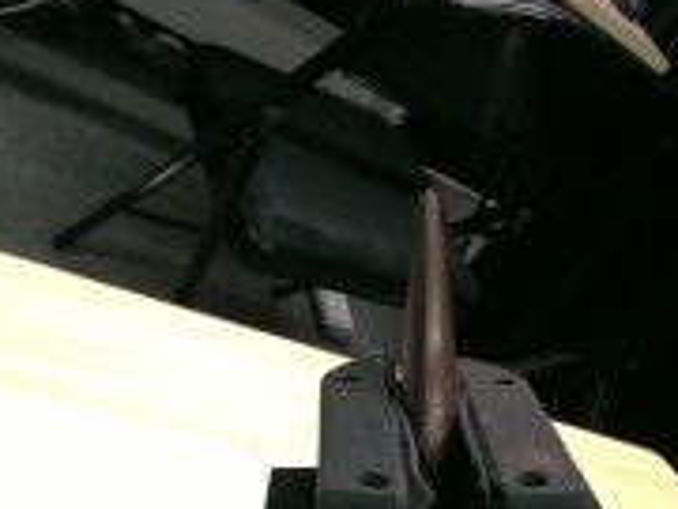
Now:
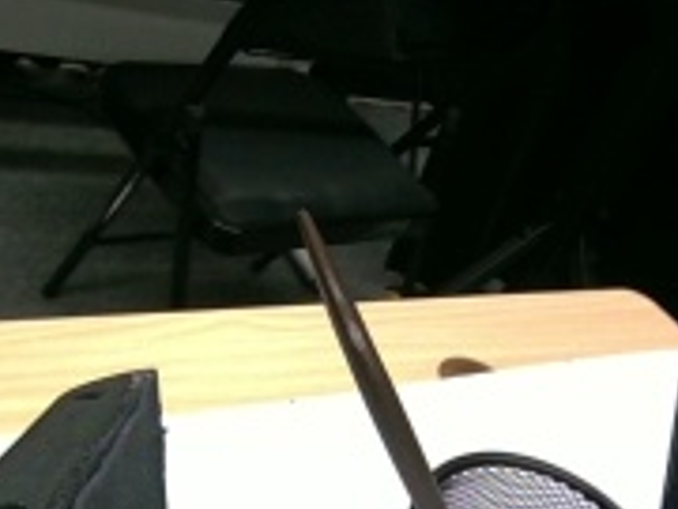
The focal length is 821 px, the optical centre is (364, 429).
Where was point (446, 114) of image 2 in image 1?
[516, 212]
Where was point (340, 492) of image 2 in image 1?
out of view
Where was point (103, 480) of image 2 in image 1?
on the gripper
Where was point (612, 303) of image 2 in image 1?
[638, 463]
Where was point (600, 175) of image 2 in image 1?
[643, 325]
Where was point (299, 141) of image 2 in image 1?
[363, 184]
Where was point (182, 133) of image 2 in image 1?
[250, 132]
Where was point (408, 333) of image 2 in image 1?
hidden
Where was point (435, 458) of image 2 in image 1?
out of view
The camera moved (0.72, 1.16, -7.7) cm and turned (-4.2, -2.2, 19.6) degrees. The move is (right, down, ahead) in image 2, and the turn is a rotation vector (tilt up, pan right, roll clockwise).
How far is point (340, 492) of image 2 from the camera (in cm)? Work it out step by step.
Same point in image 1: out of view, so can't triangulate
Depth by eye ≈ 38.8 cm
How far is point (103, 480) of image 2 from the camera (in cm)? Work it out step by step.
Same point in image 1: it moves with the camera, so can't triangulate
Depth by eye ≈ 8.3 cm
